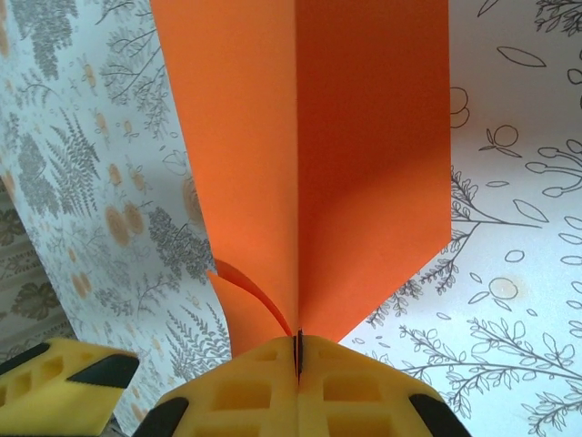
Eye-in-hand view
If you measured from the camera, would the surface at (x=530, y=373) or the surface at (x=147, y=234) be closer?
the surface at (x=530, y=373)
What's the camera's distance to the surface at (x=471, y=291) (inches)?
approx. 5.4 inches
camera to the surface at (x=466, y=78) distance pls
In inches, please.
approx. 4.5 inches
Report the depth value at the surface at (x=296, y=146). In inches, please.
approx. 4.5 inches
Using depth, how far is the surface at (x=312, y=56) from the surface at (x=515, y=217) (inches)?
approx. 3.3 inches
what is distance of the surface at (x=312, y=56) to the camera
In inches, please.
approx. 4.3 inches
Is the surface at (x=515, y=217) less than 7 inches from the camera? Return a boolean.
true
